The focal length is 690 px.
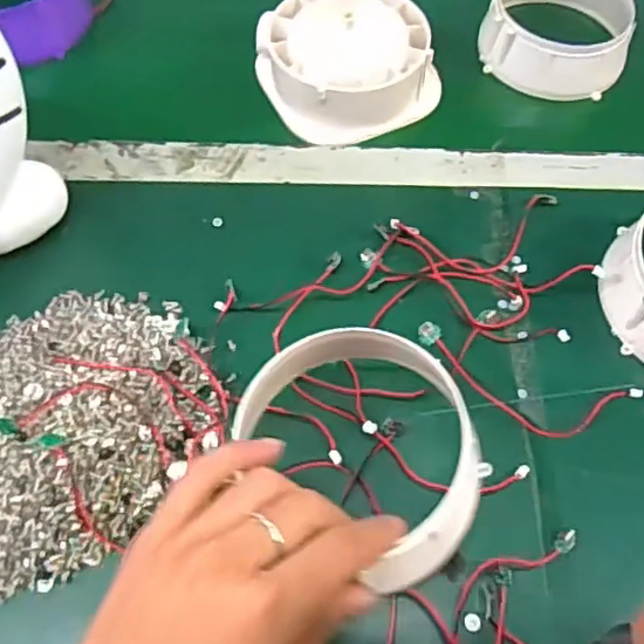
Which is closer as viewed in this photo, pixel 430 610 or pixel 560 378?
pixel 430 610

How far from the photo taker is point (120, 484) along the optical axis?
396mm

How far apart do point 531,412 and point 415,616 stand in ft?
0.439

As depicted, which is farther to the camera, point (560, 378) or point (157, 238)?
point (157, 238)

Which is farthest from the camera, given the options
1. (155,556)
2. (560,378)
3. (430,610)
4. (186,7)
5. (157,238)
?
(186,7)

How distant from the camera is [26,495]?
0.386m

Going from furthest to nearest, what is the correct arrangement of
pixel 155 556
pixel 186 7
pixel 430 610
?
pixel 186 7
pixel 430 610
pixel 155 556

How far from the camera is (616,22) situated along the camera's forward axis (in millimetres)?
534

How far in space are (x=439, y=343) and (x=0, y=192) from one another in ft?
0.954

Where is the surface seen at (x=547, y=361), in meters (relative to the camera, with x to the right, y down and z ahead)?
(0.145, 0.024, 0.442)

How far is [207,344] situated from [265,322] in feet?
0.126

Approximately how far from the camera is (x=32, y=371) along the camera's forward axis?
42.2cm

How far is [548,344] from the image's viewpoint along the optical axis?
44.6 centimetres

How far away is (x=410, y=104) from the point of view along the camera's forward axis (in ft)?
1.769

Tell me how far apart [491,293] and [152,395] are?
22.5cm

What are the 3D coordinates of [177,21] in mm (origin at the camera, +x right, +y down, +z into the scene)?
(-196, -406, 903)

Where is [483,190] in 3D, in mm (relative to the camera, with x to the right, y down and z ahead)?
(121, -99, 504)

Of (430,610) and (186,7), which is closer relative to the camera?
(430,610)

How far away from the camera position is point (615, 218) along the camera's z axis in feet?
1.580

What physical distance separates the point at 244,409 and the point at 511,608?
17.4 cm

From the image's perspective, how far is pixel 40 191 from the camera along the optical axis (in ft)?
1.508

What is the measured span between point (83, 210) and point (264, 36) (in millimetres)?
198

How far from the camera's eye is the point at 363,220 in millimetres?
495
